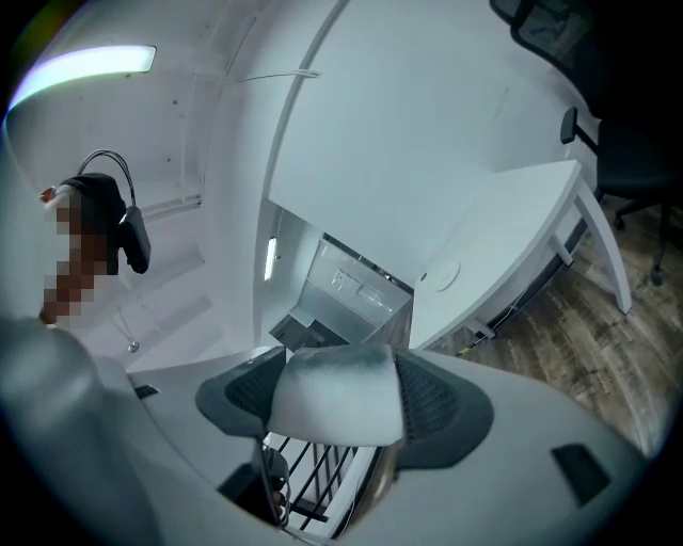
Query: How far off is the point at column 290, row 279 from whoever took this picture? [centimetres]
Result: around 466cm
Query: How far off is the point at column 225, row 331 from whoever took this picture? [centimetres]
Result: around 398cm
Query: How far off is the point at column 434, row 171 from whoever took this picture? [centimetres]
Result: around 75cm
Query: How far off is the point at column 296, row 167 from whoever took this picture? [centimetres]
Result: around 110cm
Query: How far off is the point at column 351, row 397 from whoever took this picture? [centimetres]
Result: around 7cm
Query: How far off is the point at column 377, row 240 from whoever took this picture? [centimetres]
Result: around 110cm
